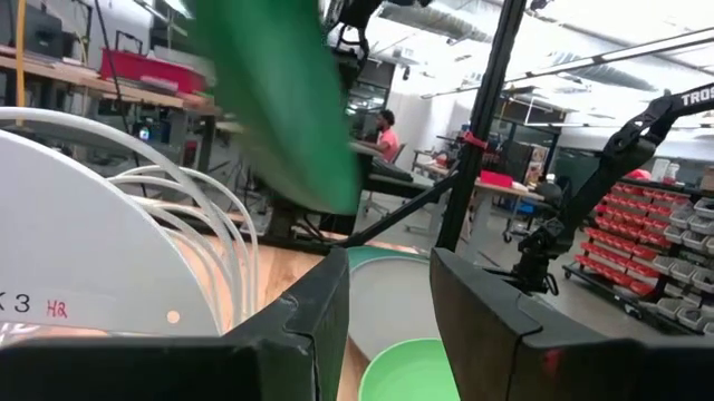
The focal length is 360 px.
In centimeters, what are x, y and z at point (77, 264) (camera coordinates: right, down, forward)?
(-9.0, 1.9, 11.3)

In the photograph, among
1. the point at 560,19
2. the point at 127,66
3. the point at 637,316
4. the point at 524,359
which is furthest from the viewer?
the point at 560,19

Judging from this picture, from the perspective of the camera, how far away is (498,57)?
720 mm

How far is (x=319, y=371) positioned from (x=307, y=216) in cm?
77.9

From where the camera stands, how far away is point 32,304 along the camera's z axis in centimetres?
11.3

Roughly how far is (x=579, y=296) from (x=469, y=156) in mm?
3316

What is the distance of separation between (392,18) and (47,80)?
3.93m

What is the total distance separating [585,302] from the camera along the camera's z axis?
325.0 centimetres

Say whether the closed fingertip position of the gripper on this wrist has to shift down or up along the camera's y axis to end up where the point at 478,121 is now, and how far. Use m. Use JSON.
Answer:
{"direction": "up", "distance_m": 0.190}

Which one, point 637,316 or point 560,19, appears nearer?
point 637,316

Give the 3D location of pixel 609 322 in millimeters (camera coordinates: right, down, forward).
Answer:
(2017, 956, 2888)

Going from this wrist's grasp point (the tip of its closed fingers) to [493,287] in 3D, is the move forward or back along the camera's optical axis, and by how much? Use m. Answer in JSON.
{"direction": "back", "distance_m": 0.031}

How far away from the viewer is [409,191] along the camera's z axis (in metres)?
1.34

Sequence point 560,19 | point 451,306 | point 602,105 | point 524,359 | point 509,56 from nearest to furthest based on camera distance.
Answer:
point 524,359 < point 451,306 < point 509,56 < point 560,19 < point 602,105

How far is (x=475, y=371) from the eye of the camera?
75 millimetres

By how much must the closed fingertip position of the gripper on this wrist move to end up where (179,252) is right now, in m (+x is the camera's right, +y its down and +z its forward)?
(-0.071, -0.003, 0.011)

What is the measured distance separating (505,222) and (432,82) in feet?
7.75

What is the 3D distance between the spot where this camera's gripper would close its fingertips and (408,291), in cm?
50.0

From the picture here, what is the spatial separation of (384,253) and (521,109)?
5.17 m

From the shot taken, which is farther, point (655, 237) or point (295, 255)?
point (655, 237)

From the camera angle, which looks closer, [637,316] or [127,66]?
[127,66]

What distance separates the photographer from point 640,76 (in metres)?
4.73

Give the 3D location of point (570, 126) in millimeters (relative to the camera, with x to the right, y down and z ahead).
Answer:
(3018, -1119, 5139)

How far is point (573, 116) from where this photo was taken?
5148 mm

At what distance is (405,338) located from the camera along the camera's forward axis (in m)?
0.51

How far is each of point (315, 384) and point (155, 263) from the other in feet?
0.27

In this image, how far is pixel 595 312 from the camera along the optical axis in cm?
304.7
